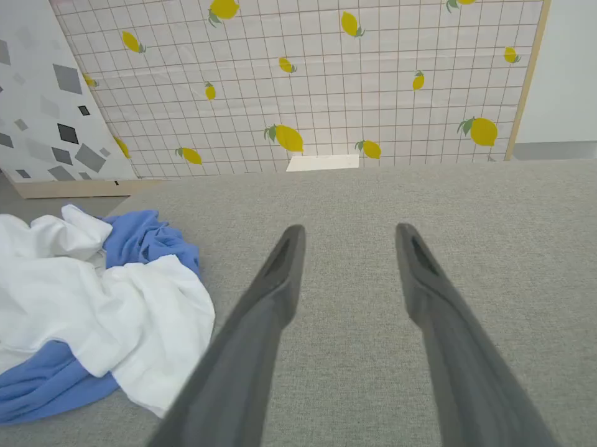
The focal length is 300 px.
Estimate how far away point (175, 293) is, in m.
0.23
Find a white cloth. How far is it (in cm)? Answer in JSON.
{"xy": [129, 312], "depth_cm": 22.1}
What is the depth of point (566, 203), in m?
0.33
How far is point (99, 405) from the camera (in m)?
0.20
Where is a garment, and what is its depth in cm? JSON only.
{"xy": [143, 239], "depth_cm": 28.7}
